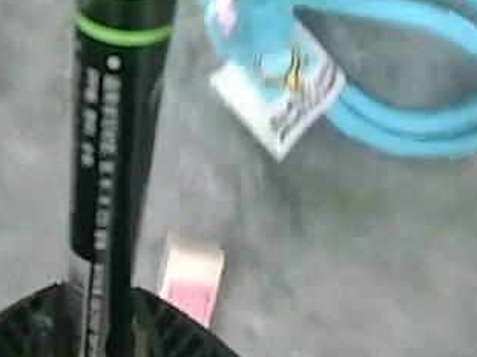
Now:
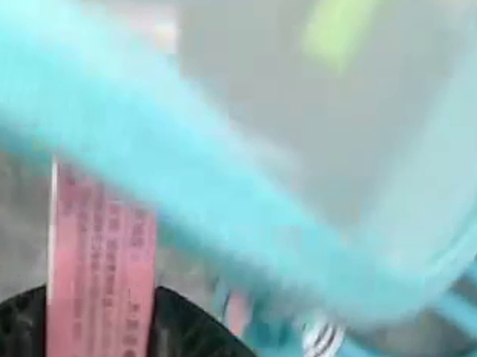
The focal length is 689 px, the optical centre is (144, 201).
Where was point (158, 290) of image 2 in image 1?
on the gripper
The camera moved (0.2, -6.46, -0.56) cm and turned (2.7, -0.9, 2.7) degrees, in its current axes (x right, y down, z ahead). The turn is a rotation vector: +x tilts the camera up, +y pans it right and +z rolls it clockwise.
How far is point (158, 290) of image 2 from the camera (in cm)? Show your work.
In image 1: it moves with the camera, so can't triangulate
Depth by eye: about 13.1 cm
